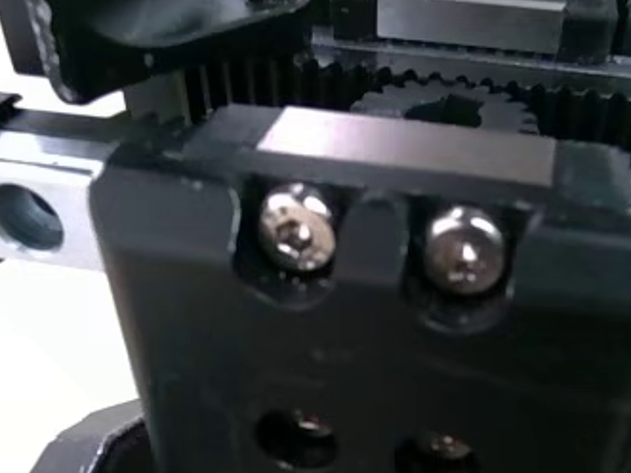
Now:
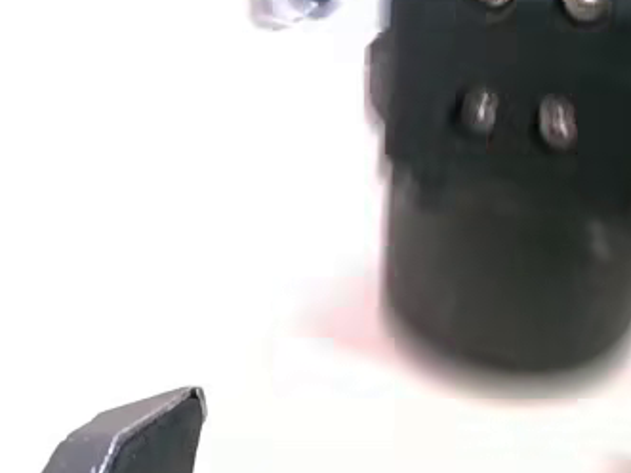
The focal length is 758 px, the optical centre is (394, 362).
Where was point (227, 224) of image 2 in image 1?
out of view
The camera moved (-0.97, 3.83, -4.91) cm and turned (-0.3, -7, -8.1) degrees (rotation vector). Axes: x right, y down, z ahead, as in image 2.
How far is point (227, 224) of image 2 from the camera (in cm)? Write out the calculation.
In image 1: out of view, so can't triangulate
Estimated depth ≈ 16.2 cm
